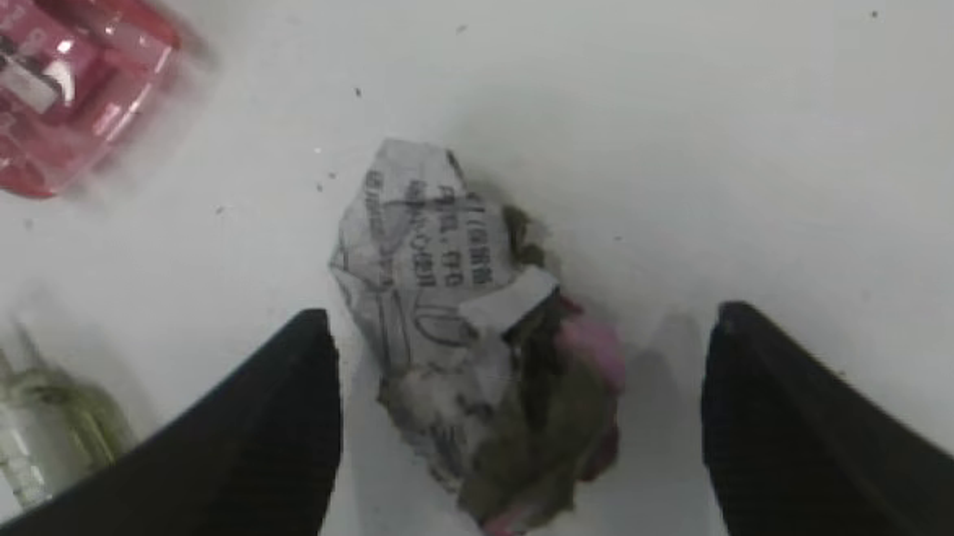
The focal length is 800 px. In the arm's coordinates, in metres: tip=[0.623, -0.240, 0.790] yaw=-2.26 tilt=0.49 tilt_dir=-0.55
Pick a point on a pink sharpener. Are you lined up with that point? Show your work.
Pink sharpener: pixel (65, 64)
Spot straight below the gripper: (516, 329)
Offset right in the picture ≈ -0.072 m
Offset up in the picture ≈ 0.042 m
Picture right, in the arm's axes = (cos(yaw), sin(yaw)) = (cos(-2.26), sin(-2.26)) = (-0.636, -0.772)
Picture up, in the arm's axes = (-sin(yaw), cos(yaw)) = (0.772, -0.636)
Move = offset right * picture right + offset up * picture up = -0.072 * (-0.636, -0.772) + 0.042 * (0.772, -0.636) = (0.078, 0.029) m
New position = tip + move = (0.623, -0.240) + (0.078, 0.029) = (0.701, -0.211) m
Distance to move = sqrt(0.078^2 + 0.029^2) = 0.083 m
Lined up (within 0.02 m)? 0.083 >= 0.02, so no
